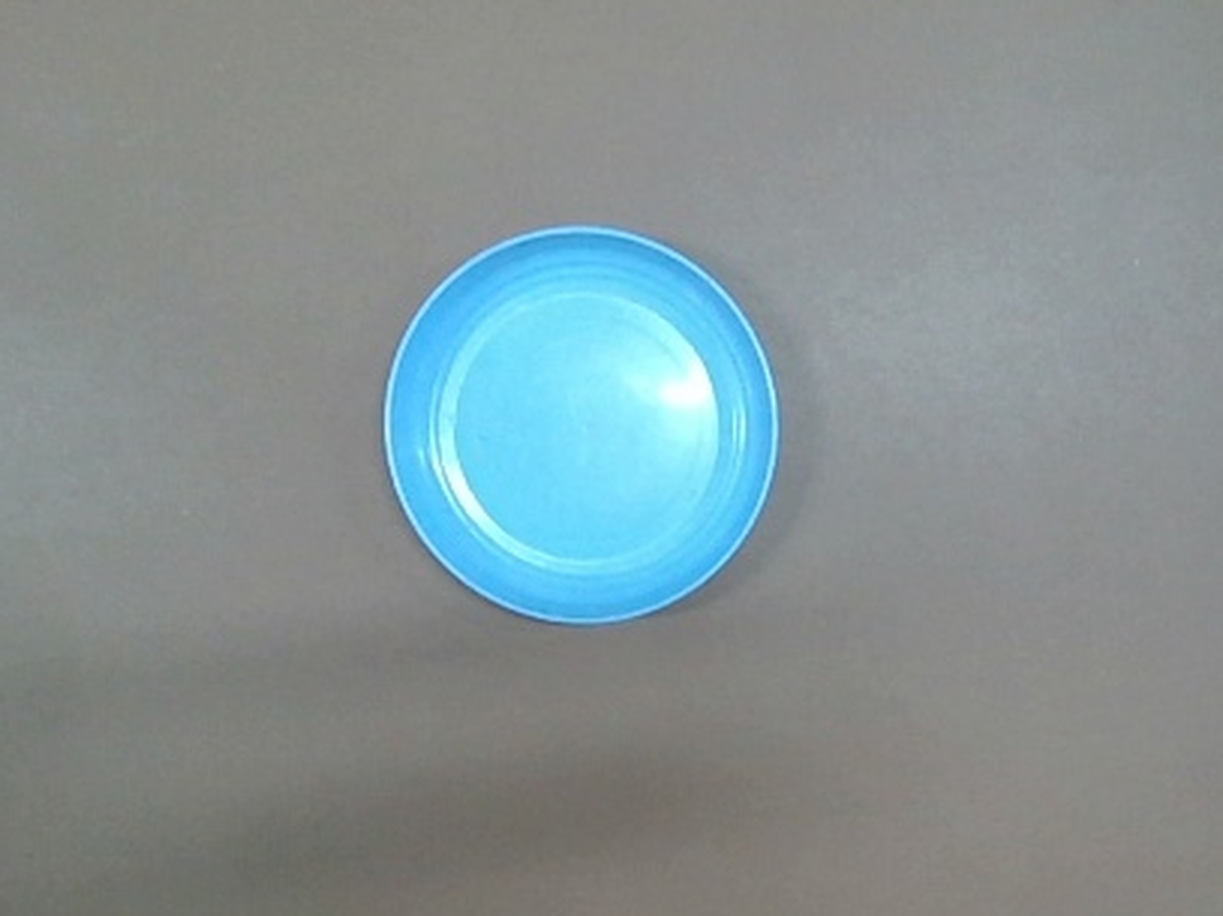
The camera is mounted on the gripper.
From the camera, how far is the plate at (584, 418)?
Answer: 59.4 cm
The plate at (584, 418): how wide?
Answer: 19.7 cm
